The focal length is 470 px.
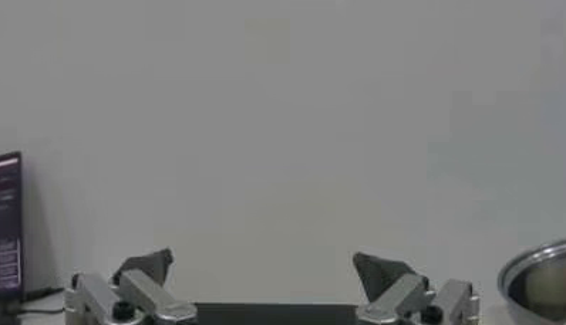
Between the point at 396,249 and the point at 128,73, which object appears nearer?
the point at 396,249

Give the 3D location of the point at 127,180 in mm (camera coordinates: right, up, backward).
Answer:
(-266, -31, -780)

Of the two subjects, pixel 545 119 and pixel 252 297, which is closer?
pixel 545 119

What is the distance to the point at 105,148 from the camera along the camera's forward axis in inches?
30.93

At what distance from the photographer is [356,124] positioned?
0.696 m

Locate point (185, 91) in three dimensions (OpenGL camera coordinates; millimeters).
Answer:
(-160, 116, -750)

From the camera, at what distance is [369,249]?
702 mm

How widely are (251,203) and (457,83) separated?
1.141 feet

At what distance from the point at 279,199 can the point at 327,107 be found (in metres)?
0.159

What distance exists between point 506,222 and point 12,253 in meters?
0.775

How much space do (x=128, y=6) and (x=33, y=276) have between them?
0.515m

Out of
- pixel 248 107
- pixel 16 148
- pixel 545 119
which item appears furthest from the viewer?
pixel 16 148

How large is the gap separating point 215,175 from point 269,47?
0.716 ft

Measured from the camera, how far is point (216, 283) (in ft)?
2.468

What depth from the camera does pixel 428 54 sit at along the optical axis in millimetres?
668

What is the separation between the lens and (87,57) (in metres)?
0.783

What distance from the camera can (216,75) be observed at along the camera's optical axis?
737mm

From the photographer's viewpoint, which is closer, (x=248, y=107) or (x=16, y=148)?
(x=248, y=107)

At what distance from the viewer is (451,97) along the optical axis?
66.6cm

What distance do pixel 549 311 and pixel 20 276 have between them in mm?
750

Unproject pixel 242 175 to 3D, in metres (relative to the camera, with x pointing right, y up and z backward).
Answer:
(-0.065, -0.020, -0.737)

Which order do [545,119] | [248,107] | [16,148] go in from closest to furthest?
[545,119] → [248,107] → [16,148]

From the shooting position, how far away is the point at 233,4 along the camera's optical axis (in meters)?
0.723
